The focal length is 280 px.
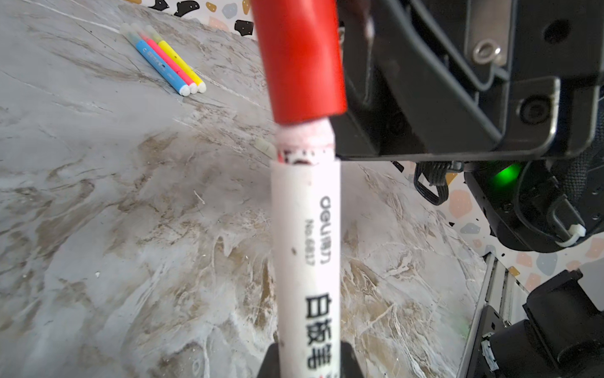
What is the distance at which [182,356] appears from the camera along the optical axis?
19.5 centimetres

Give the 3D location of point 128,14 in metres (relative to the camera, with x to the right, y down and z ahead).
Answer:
(-0.270, -0.253, 0.467)

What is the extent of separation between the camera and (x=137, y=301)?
20.4cm

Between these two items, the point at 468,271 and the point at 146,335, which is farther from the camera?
the point at 468,271

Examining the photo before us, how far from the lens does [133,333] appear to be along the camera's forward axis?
190 mm

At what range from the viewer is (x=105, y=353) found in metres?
0.176

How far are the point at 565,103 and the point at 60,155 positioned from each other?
328 mm

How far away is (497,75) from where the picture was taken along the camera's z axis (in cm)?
7.9

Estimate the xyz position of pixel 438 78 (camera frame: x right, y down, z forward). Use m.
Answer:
(0.033, -0.025, 0.068)

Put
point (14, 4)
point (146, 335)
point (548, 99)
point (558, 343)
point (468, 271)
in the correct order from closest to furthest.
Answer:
point (548, 99) → point (146, 335) → point (558, 343) → point (14, 4) → point (468, 271)

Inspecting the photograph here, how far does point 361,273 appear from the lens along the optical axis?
345 millimetres

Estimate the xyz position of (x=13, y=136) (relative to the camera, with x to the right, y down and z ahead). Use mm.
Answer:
(-230, -39, 240)

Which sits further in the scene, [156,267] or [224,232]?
[224,232]

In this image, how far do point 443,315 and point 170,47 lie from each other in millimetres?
533

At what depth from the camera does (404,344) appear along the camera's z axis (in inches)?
12.01

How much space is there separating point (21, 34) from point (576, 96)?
46.3 centimetres

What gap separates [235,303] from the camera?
9.40 inches

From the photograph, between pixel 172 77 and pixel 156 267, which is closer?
pixel 156 267

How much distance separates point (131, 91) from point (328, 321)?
1.238 feet

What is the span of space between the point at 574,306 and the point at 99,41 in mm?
626

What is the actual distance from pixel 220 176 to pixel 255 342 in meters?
0.175

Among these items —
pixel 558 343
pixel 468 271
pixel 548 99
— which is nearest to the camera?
pixel 548 99

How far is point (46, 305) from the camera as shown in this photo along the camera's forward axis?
17.8 cm
